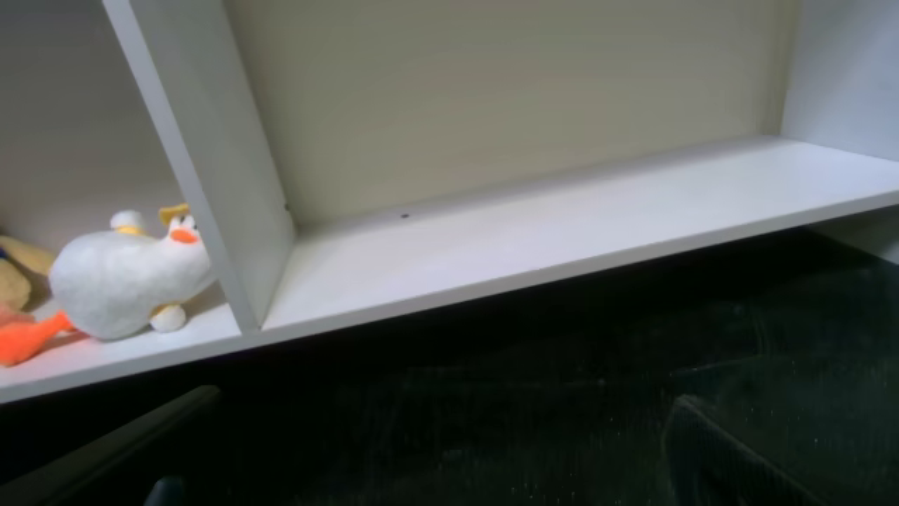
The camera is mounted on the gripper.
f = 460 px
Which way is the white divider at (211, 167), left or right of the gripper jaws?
Left.

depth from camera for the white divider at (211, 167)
Around 11.2 inches.

